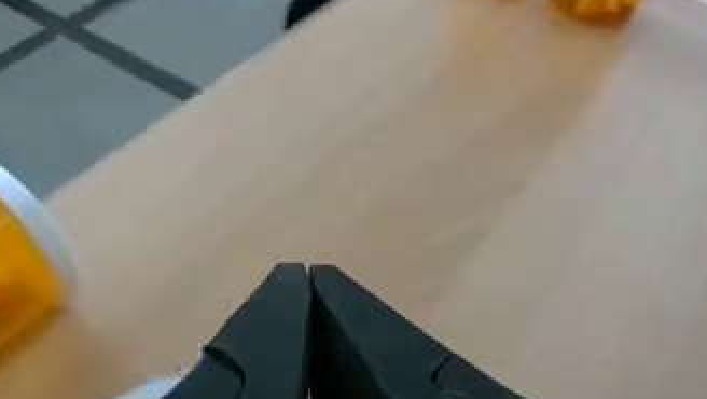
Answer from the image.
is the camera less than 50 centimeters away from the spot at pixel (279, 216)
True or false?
true
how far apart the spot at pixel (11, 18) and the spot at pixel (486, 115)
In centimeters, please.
approx. 200.6 centimeters
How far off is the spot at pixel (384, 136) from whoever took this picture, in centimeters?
approx. 26.2 centimeters
